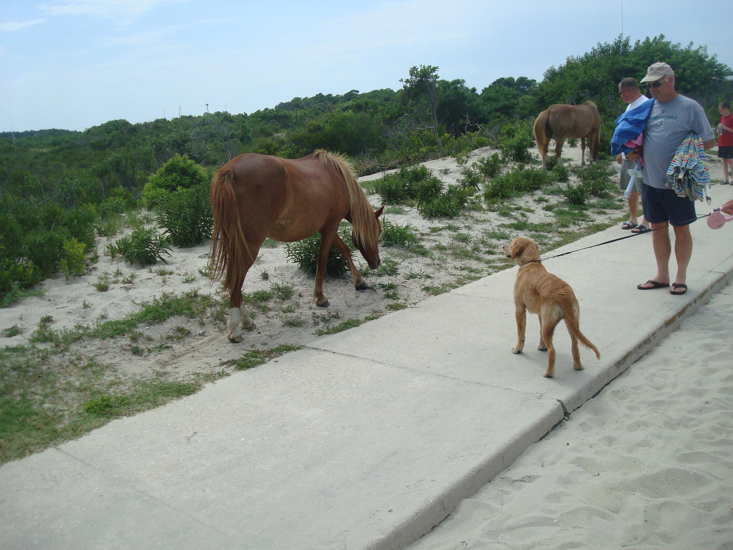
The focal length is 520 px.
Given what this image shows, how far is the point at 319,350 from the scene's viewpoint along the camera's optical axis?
4.55 m

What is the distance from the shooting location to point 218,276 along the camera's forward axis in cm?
495

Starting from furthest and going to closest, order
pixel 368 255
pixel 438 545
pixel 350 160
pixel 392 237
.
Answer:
pixel 350 160
pixel 392 237
pixel 368 255
pixel 438 545

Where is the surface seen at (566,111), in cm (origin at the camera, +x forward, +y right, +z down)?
(1320, 503, -410)

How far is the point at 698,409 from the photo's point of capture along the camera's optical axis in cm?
354

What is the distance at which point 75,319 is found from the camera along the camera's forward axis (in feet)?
16.0

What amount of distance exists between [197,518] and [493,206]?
338 inches

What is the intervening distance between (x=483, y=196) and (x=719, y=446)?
26.8 feet

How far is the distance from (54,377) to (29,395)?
306mm

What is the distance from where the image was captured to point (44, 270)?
5586 mm

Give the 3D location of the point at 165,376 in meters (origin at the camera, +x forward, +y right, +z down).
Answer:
(4.12, -1.58, 0.79)

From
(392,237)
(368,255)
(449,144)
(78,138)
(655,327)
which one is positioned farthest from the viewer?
(78,138)

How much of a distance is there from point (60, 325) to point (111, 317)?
0.43 meters

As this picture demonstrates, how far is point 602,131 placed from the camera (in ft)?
53.4

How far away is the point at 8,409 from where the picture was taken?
3328mm

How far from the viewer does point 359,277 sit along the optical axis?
6.40 meters

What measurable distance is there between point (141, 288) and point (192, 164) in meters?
6.12

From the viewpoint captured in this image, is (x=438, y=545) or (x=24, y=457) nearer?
(x=438, y=545)

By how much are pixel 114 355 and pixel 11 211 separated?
12.4ft

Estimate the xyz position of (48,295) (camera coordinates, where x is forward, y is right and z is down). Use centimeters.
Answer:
(527, -319, 21)

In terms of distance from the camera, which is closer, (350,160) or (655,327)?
(655,327)

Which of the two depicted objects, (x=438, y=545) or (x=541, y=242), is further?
(x=541, y=242)

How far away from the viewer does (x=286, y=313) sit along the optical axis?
5.64 meters
